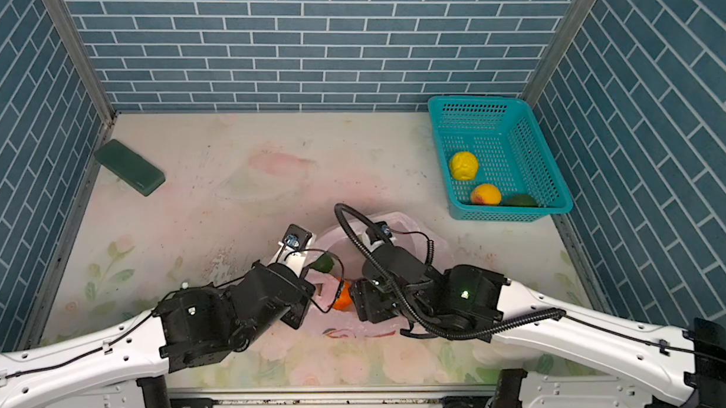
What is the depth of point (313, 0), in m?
1.012
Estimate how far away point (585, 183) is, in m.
1.009
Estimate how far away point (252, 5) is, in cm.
101.9
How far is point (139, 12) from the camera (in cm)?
103.4
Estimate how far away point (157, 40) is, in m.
1.098
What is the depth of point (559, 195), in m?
0.958
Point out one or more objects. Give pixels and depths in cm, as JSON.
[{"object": "yellow lemon fruit", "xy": [464, 164], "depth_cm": 105.5}, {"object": "green rectangular box", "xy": [143, 175], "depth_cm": 110.1}]
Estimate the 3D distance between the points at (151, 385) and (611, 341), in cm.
61.1
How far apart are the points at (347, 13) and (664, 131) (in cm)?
66.9
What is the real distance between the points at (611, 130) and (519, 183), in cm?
23.2
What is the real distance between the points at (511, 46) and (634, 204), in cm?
47.2
